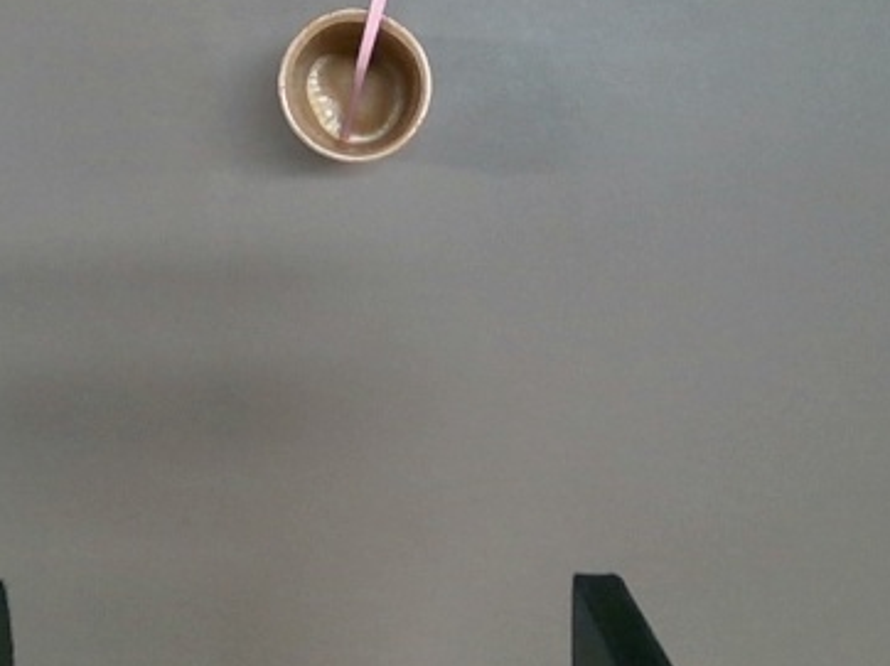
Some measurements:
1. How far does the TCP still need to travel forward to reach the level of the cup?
42 cm.
